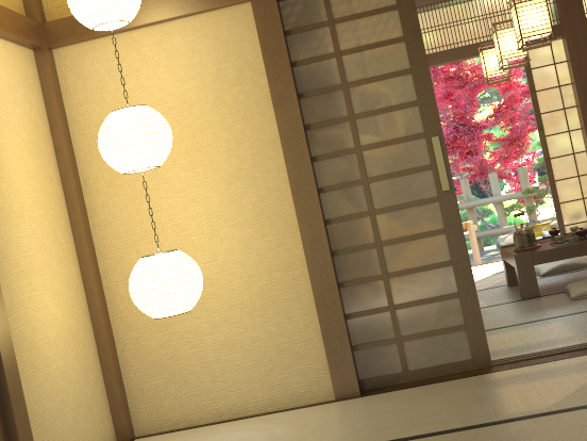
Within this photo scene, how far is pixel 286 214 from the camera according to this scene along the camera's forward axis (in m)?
5.18

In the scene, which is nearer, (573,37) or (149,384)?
(149,384)

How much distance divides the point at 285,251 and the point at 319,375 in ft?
2.31

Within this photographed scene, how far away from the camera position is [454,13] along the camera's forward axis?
405 inches

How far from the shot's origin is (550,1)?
33.4 ft

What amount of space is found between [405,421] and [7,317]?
186 cm

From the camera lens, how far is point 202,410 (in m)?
5.27

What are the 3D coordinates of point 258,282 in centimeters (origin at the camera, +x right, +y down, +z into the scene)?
(-19, 34, 521)

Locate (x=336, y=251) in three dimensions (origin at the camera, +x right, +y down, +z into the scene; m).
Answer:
(0.24, 0.18, 5.28)

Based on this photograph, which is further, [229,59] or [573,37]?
[573,37]

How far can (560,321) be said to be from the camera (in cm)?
604

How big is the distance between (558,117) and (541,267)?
2547mm

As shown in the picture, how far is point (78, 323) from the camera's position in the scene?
197 inches

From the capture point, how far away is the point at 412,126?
5.22m

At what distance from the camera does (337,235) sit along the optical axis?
208 inches

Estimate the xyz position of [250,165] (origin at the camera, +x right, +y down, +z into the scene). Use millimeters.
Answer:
(-238, -302, 5189)

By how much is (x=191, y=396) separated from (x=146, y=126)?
1.67 meters

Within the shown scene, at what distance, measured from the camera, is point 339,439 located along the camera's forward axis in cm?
431

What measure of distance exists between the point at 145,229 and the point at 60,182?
0.53m

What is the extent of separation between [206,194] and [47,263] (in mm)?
967
